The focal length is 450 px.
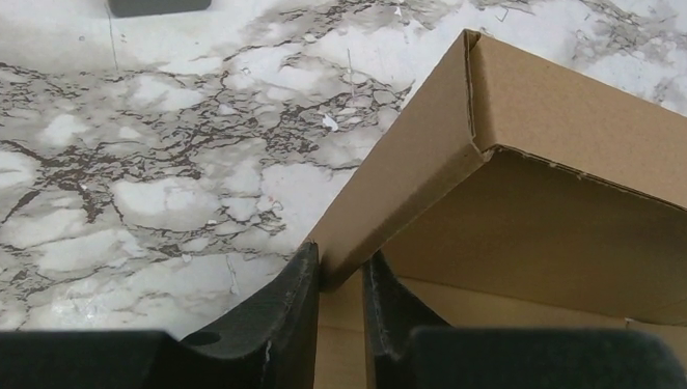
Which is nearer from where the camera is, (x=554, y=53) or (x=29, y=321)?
(x=29, y=321)

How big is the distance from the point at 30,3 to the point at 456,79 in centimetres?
18.8

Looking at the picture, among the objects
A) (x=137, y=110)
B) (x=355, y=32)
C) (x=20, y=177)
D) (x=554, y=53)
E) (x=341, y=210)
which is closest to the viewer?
(x=341, y=210)

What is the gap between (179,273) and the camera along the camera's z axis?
18.0cm

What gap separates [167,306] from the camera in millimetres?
176

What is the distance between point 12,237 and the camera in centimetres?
16.5

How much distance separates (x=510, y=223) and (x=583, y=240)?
3.4cm

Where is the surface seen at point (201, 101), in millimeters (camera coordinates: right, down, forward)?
(-63, -42, 203)

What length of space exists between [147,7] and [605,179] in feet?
0.635

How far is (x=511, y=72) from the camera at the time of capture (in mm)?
90

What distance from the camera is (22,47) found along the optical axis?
0.183 m

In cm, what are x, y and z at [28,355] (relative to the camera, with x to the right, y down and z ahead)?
(-2.3, 1.2, 3.4)

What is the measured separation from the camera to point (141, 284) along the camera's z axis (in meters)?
0.175

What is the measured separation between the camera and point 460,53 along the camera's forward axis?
0.304ft

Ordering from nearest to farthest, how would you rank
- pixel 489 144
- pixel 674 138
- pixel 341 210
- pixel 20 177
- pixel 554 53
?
pixel 489 144, pixel 674 138, pixel 341 210, pixel 20 177, pixel 554 53

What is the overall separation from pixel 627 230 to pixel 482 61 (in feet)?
0.377

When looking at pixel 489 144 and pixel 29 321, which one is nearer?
pixel 489 144

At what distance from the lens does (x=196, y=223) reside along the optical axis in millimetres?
188

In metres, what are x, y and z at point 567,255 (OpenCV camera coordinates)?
(0.094, 0.026, 0.185)

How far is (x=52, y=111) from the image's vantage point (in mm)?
181

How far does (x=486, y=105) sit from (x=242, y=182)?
135 mm

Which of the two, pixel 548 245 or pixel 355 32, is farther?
pixel 355 32

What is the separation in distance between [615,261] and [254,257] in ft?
0.506
